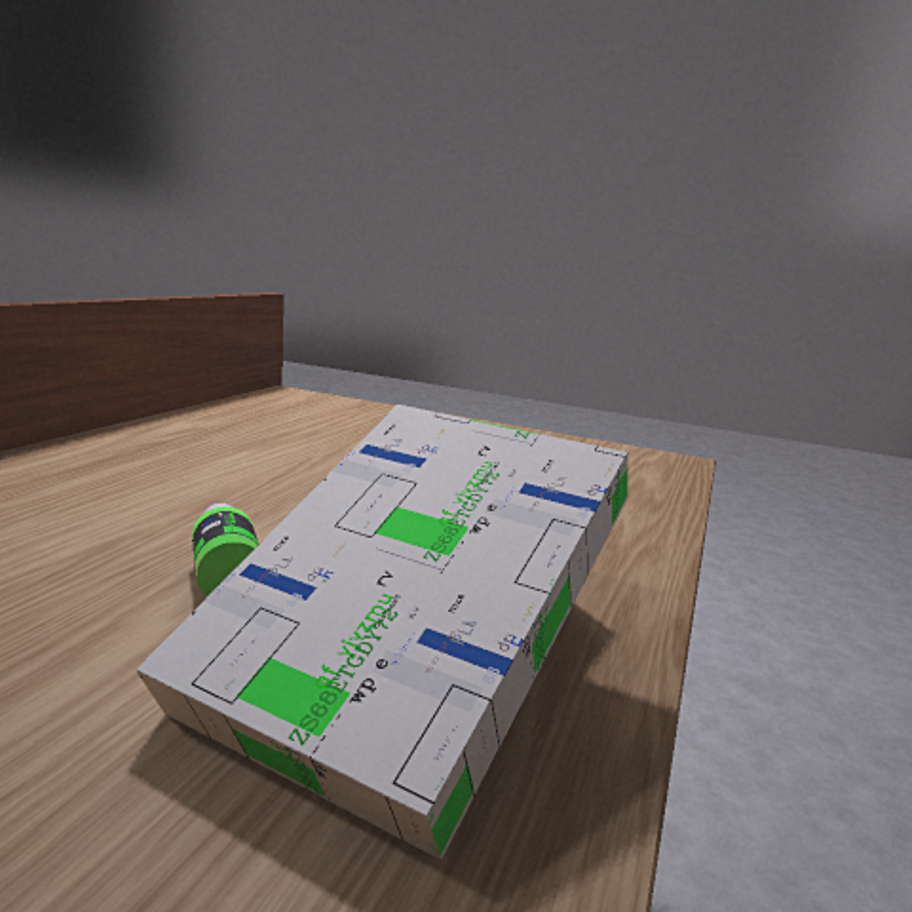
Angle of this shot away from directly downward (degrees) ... 74°
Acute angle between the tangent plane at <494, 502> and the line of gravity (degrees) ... 65°
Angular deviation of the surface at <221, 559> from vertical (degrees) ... 0°
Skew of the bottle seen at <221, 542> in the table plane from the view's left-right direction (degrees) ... 68°
